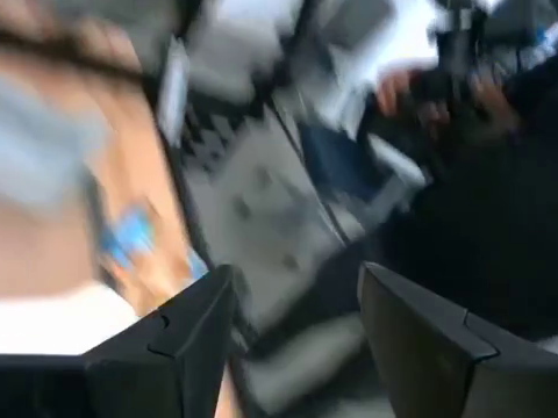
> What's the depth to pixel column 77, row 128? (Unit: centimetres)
Close to 53.8 cm.
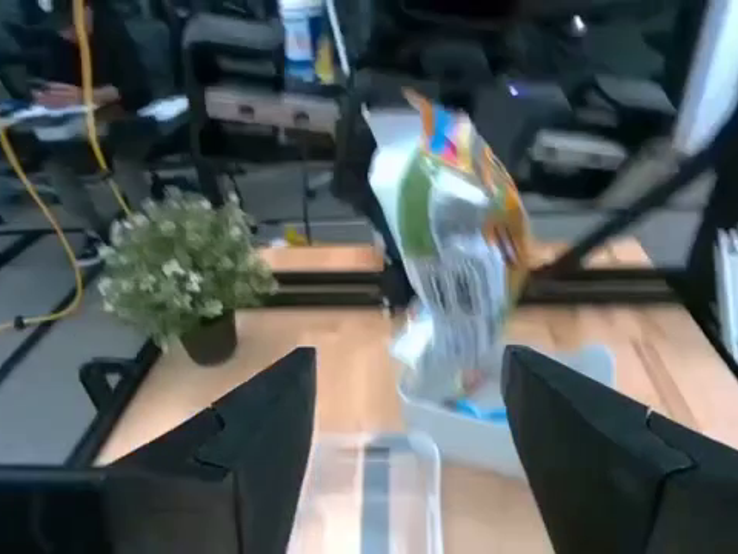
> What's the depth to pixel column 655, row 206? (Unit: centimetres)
Close to 62.1 cm.
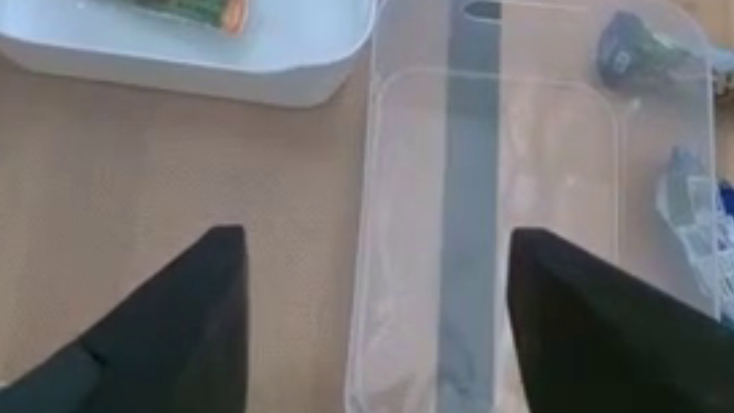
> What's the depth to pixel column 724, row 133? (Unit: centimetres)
Close to 45.4 cm.
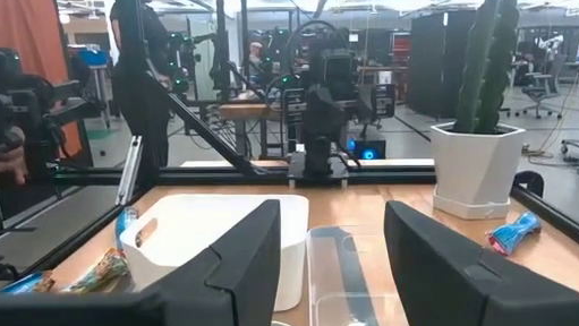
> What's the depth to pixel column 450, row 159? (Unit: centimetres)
Close to 58.8 cm.
